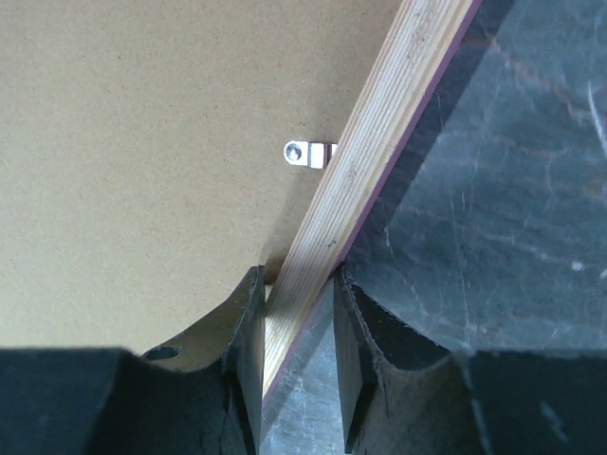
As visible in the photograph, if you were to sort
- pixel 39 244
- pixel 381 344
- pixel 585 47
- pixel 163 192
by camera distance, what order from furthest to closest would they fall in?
pixel 39 244 → pixel 163 192 → pixel 585 47 → pixel 381 344

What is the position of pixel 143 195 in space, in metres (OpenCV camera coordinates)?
(-0.064, -0.013, 0.166)

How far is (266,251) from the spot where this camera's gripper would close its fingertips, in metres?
0.017

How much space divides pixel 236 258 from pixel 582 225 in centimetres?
11.5

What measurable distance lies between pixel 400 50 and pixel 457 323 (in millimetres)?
90

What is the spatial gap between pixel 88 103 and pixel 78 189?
4.0 cm

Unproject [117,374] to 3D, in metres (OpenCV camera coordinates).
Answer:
(-0.016, 0.012, 0.034)

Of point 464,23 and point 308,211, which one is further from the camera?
point 308,211

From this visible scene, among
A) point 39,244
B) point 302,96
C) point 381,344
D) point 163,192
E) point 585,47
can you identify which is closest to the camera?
point 381,344

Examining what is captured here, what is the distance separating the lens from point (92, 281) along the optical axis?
0.199 m

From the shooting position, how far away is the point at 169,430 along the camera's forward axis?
0.047m

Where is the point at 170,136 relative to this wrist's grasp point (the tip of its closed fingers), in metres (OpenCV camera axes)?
(-0.049, -0.051, 0.002)

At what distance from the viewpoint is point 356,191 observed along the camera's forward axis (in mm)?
127

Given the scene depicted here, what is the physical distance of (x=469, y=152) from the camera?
12.2 centimetres

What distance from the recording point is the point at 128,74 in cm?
14.9

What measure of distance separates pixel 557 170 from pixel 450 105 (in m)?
0.035

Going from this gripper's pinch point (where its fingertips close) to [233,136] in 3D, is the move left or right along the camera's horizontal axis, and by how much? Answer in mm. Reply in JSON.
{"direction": "left", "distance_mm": 24}

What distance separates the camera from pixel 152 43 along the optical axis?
0.148 meters

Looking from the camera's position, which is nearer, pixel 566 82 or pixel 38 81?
pixel 566 82

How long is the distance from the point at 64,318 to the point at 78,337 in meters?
0.013

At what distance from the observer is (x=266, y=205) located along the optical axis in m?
0.149

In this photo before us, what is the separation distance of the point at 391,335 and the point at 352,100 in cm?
7.7

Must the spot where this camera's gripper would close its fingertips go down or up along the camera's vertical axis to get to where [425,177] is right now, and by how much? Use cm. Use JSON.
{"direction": "up", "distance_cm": 3.3}

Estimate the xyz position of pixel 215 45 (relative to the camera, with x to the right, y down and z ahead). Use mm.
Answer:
(-30, -62, 140)

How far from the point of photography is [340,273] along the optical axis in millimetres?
132

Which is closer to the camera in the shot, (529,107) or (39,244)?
(529,107)

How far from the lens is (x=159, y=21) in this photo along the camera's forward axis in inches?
5.68
